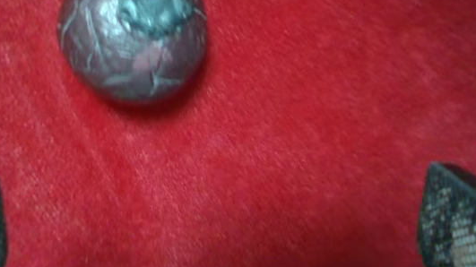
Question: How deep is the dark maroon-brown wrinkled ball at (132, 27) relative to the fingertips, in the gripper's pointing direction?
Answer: 9.0 centimeters

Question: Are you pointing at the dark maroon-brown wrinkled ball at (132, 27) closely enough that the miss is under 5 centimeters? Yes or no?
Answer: yes

